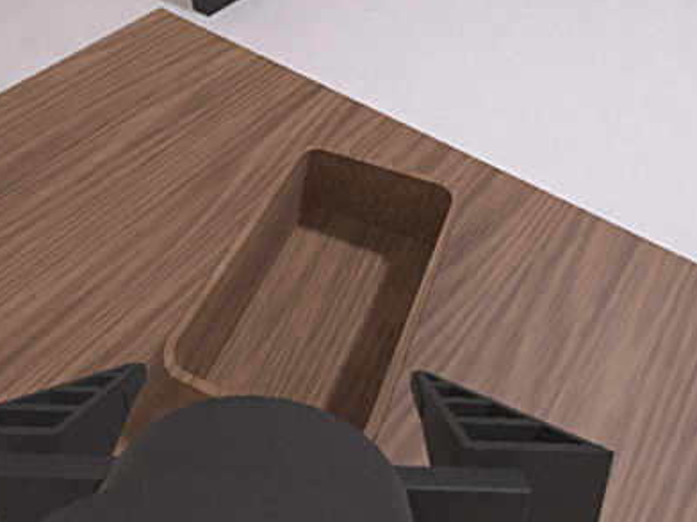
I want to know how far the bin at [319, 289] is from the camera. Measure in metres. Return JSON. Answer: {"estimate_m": 0.294}
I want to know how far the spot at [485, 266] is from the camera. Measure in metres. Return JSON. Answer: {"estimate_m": 0.313}
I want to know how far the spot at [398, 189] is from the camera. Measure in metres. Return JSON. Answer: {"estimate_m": 0.289}
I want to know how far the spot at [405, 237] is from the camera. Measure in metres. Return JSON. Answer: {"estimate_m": 0.318}
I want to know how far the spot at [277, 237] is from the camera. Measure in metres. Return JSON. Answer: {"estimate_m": 0.292}
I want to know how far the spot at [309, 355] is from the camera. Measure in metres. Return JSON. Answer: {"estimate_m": 0.271}
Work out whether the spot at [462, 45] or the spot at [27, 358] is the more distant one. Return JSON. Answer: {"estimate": "spot at [462, 45]"}
